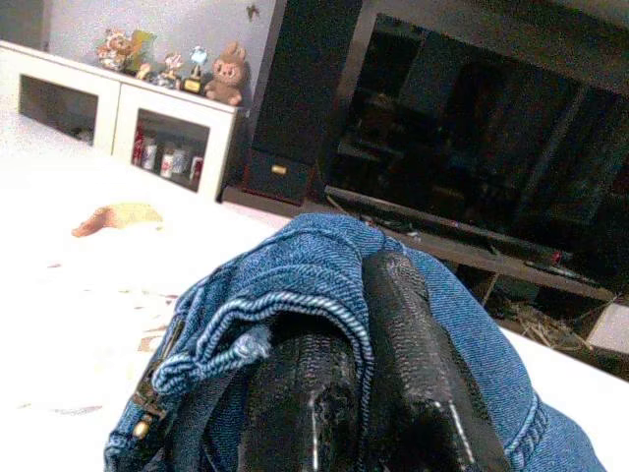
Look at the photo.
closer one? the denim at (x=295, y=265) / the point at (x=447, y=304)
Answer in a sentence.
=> Of the point at (x=447, y=304) and the denim at (x=295, y=265), the one nearer the lens is the denim at (x=295, y=265).
